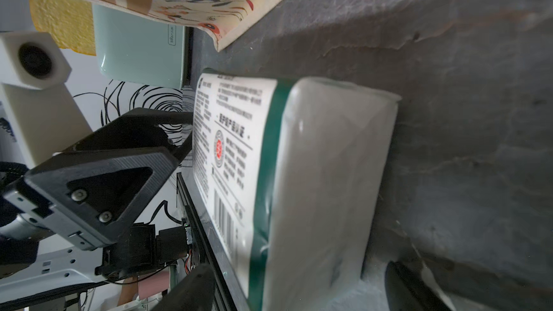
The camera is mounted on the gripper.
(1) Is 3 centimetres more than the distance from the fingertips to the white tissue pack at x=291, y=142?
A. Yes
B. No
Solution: B
